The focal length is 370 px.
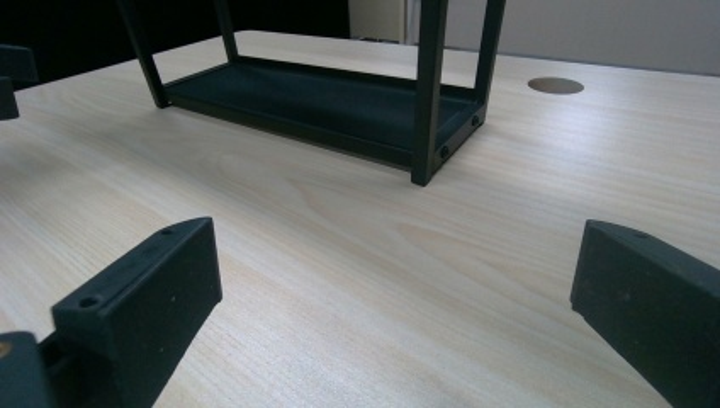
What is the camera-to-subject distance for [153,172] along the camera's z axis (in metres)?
0.198

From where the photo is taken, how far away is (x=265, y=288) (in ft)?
0.411

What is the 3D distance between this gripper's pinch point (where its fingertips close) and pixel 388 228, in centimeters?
3.5

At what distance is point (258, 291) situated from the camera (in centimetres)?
12.4

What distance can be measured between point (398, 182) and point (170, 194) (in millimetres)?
110

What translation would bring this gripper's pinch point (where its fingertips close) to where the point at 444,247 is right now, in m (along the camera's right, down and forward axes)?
(0.022, 0.009, 0.025)

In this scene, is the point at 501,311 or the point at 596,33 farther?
the point at 596,33

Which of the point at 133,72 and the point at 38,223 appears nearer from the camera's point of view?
the point at 38,223

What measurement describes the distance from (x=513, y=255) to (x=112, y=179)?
7.86 inches

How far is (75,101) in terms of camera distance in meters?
0.310

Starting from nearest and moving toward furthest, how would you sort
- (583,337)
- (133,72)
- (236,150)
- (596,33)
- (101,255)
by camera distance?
1. (583,337)
2. (101,255)
3. (236,150)
4. (133,72)
5. (596,33)

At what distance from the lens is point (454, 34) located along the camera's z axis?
1.490m

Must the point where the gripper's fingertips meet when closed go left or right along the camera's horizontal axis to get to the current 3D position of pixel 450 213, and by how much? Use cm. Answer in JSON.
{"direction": "right", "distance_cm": 2.9}

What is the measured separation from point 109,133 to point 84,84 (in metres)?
0.154

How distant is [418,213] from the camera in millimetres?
154

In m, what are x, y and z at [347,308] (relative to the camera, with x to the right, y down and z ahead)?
(-0.004, 0.033, 0.117)

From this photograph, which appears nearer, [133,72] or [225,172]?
[225,172]

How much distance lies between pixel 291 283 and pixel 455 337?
0.184 feet

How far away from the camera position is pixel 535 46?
4.194ft

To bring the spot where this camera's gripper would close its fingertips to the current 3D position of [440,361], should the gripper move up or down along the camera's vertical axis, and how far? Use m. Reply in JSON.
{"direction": "down", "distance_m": 0.036}

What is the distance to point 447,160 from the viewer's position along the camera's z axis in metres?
0.186

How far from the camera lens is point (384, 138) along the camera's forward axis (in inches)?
7.47

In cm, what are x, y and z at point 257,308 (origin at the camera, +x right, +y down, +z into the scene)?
(-3.3, 3.4, 11.9)

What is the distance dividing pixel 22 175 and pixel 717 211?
1.102 ft

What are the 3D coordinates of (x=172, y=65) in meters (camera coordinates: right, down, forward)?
(-0.193, -0.143, 0.378)

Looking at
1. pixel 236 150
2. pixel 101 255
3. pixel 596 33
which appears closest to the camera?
pixel 101 255

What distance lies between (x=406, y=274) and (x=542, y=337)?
0.146ft
